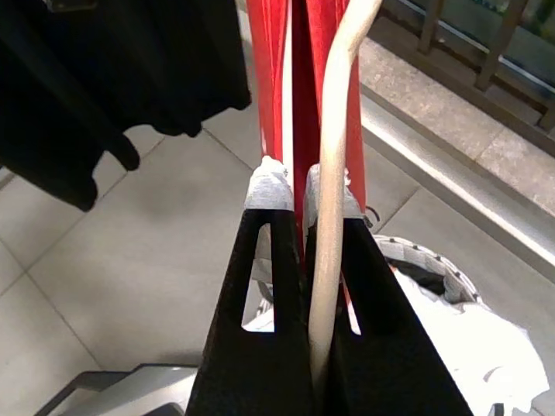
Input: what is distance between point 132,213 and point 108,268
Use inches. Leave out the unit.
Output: 6.0
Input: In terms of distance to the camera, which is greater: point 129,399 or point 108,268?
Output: point 108,268
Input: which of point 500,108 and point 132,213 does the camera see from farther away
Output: point 132,213
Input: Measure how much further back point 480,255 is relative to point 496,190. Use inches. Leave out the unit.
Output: 5.9
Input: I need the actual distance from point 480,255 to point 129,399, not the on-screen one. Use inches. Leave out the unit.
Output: 31.4
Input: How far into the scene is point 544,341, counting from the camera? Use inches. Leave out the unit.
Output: 42.3
